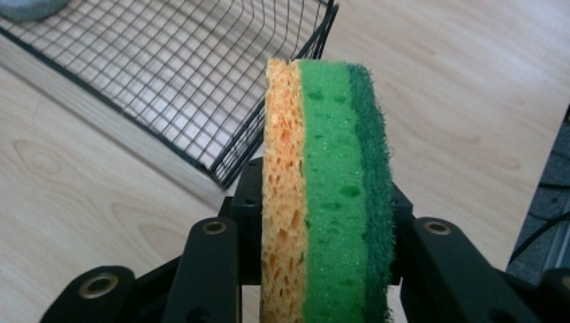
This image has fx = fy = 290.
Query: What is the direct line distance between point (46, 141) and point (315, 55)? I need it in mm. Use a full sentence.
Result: The segment joining point (46, 141) and point (315, 55) has a length of 236 mm.
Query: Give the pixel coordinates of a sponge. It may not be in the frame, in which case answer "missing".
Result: (327, 187)
